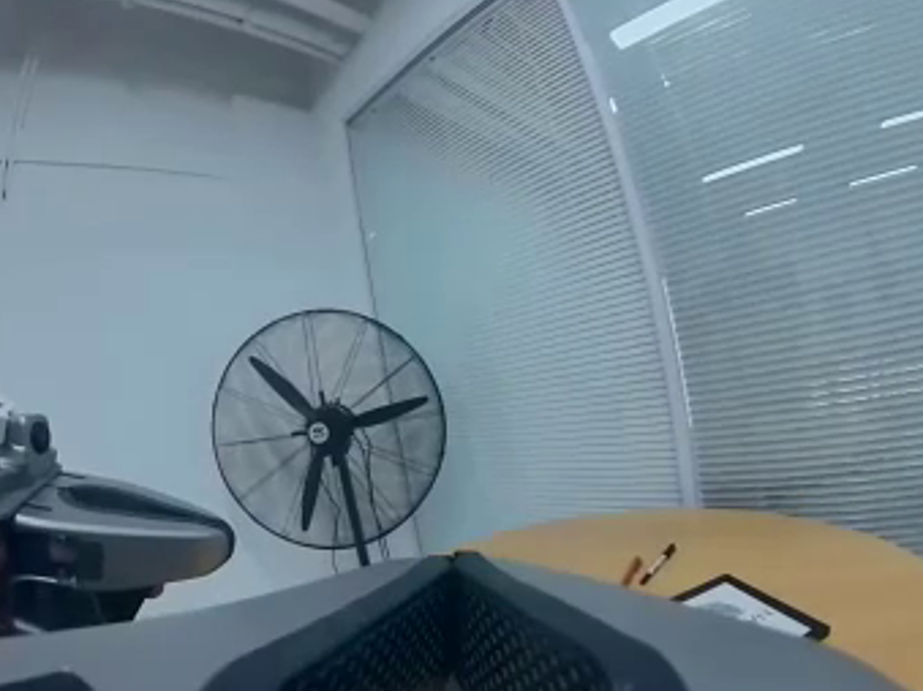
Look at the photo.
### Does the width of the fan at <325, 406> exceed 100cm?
No

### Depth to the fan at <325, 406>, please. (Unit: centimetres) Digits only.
125.2

